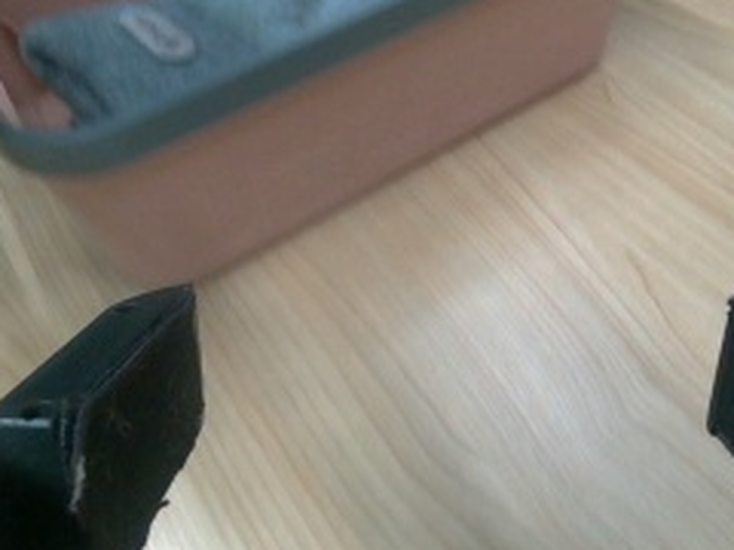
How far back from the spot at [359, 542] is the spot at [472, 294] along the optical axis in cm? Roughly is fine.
5 centimeters.
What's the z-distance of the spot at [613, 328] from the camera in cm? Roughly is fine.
23 centimeters.
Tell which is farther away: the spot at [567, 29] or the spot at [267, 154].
The spot at [567, 29].
